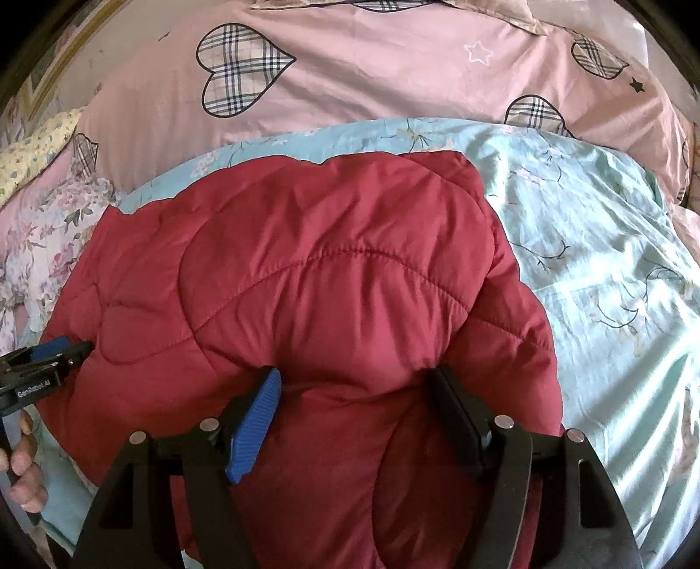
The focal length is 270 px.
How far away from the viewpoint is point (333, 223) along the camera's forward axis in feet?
0.418

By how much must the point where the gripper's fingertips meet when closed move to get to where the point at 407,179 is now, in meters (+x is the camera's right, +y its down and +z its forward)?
(0.031, -0.110, 0.022)

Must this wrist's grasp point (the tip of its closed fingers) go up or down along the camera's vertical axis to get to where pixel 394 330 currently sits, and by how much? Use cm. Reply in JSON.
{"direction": "up", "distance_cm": 2.5}

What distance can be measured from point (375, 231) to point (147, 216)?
26.3 centimetres

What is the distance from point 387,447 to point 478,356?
5.1 centimetres

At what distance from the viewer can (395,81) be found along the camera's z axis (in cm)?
34.9

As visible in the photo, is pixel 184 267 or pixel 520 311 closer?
pixel 520 311

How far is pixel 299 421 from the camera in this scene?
9.5 centimetres

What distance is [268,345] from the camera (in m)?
0.110

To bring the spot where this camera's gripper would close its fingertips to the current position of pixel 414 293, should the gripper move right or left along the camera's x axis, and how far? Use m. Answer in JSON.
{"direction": "right", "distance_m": 0.023}

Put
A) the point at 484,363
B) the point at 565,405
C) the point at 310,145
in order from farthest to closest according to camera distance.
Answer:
the point at 310,145 > the point at 565,405 > the point at 484,363

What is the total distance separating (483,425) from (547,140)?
0.527 m

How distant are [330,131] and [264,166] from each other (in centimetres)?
28.8

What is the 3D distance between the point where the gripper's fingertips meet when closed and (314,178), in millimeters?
114

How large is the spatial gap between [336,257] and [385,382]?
5.6 cm

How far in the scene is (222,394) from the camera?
0.348 feet

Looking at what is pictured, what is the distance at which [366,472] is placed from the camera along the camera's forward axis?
0.084 metres

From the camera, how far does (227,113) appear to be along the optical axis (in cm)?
38.1

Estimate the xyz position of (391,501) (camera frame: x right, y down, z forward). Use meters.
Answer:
(0.013, 0.072, 0.076)

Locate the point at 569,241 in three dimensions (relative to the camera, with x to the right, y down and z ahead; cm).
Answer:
(22.6, -6.2, 21.3)

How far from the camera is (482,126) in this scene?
36.9 cm

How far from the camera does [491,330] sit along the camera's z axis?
10.1 cm

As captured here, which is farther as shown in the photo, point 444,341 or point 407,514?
point 444,341

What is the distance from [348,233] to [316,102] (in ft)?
1.412

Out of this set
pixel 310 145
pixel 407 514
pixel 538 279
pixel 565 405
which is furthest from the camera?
pixel 310 145

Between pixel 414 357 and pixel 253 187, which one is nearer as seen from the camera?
pixel 414 357

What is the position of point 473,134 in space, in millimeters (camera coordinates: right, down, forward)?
(196, -275, 356)
